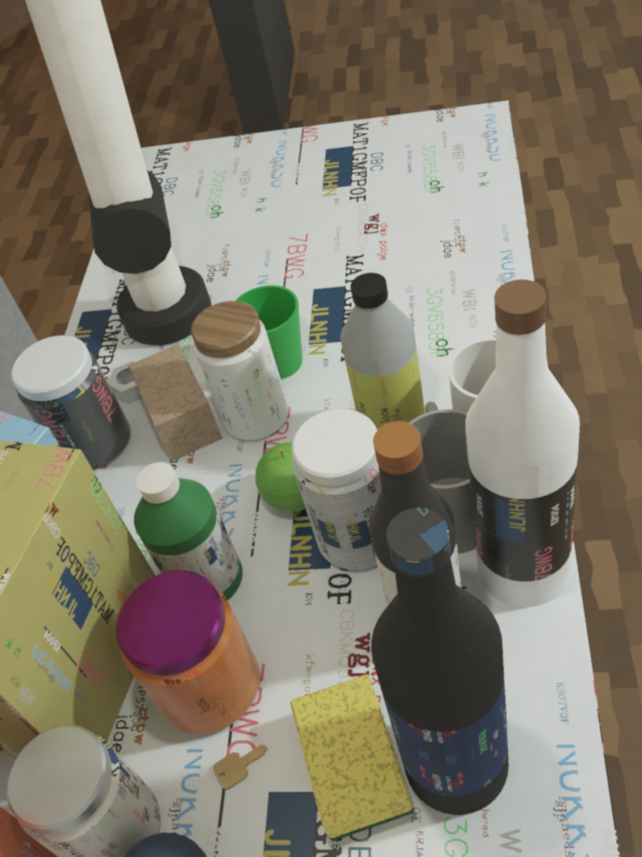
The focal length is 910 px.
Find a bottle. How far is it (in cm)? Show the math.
Location: (381, 355)
Edge pixels: (344, 357), (415, 342)
Size in the image = √((415 − 344)² + (357 − 342)²) = 73 px
Real size ≈ 6.1 cm
Distance from the camera = focal length × real size / size in the image = 910 × 6.1 / 73 = 76.0 cm
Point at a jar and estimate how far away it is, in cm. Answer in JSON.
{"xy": [188, 651], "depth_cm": 63.2}
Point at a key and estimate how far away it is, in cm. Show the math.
Location: (236, 767)
Edge pixels: (217, 779), (266, 747)
Size in the image = √((266 − 217)² + (779 − 747)²) = 59 px
Real size ≈ 4.3 cm
Distance from the camera = focal length × real size / size in the image = 910 × 4.3 / 59 = 66.3 cm
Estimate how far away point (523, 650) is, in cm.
71.2
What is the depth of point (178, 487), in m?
0.70
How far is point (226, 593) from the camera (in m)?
0.78
